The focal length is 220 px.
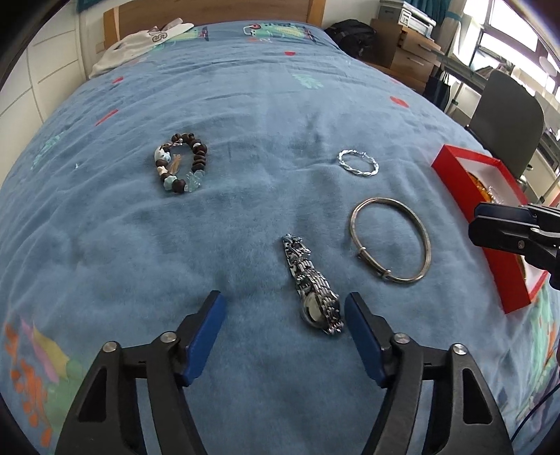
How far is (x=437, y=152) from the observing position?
0.780ft

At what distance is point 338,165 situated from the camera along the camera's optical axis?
0.574 feet

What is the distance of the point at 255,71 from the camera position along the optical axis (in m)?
0.322

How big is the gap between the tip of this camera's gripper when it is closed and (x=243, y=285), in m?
0.027

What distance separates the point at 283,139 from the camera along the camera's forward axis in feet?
0.612

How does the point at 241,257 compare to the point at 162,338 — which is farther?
the point at 241,257

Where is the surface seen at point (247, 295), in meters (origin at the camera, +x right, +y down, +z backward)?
(-0.020, 0.032, -0.116)

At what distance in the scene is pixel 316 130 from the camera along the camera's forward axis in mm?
202

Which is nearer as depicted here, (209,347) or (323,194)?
(209,347)

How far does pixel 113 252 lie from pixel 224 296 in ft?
0.287

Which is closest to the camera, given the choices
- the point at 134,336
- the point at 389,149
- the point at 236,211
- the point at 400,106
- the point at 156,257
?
the point at 134,336

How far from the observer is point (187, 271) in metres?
0.118

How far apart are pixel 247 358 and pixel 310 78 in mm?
443

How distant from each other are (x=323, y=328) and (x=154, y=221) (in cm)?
12.8

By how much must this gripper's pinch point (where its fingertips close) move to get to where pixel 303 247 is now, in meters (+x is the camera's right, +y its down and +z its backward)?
(0.013, -0.029, -0.003)

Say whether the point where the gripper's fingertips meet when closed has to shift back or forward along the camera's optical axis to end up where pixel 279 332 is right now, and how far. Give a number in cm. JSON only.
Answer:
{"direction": "back", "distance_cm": 2.2}

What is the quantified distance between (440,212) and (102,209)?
0.296m

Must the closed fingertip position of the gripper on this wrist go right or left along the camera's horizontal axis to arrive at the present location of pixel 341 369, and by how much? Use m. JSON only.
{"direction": "right", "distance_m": 0.032}

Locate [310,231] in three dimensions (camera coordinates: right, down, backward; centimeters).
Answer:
(1.7, -0.4, -14.0)

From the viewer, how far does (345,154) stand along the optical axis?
0.185m

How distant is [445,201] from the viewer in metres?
0.174

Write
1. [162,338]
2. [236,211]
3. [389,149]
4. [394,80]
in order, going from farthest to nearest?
1. [394,80]
2. [389,149]
3. [236,211]
4. [162,338]

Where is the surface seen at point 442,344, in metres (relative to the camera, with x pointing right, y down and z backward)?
(0.109, 0.073, -0.104)

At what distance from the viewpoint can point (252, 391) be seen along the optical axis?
9.0 centimetres

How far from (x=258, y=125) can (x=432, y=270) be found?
0.205 m

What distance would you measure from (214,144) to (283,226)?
0.104 m

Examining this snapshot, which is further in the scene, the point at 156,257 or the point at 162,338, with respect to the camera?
the point at 156,257
